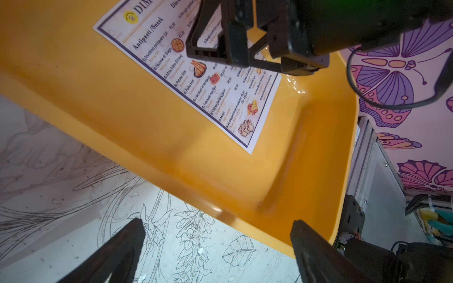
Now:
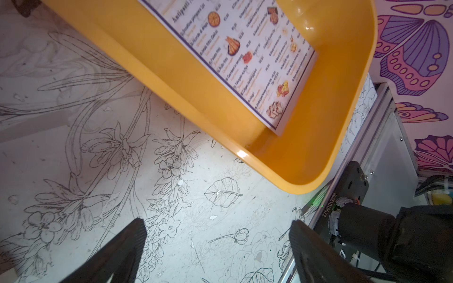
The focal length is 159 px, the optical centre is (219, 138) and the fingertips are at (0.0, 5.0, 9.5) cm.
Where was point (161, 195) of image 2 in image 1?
[184, 268]
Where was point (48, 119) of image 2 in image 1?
[81, 216]
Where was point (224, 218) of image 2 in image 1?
[242, 277]
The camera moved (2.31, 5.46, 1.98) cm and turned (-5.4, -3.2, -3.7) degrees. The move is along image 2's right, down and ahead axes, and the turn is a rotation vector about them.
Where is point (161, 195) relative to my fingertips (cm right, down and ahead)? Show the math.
Match in image 1: (184, 268)
Lens distortion: small, but non-square pixels can throw off triangulation
Depth ≈ 15.8 cm
Right of the camera ≈ -5.7 cm
Down from the camera ≈ 5.3 cm
Offset = (right, down, depth) − fingertips = (-5.7, 5.3, 15.8) − (0.0, 5.0, 9.5) = (-5.7, 0.3, 6.3) cm
Between the fingers? no
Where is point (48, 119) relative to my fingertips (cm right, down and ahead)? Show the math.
Match in image 1: (81, 216)
Lens distortion: small
Without the rotation = (81, 216) rotated by (5.4, 3.2, 3.7) degrees = (97, 187)
Disparity in y = 187 − 119 = 68 px
Pixels from centre = 187 − 138 = 49 px
Depth = (focal length × move down − pixels from centre × move ahead) / disparity = (159 × 5.46 − 49 × 1.98) / 68 = (868.14 − 97.02) / 68 = 771.12 / 68 = 11.3 cm
Right of the camera = (x − centre x) × depth / focal length = (48 − 219) × 11.3 / 159 = -12.2 cm
Down from the camera = (y − centre y) × depth / focal length = (119 − 138) × 11.3 / 159 = -1.4 cm
Offset = (right, down, depth) − fingertips = (-12.2, -1.4, 11.3) − (0.0, 5.0, 9.5) = (-12.2, -6.4, 1.8) cm
Between the fingers? no
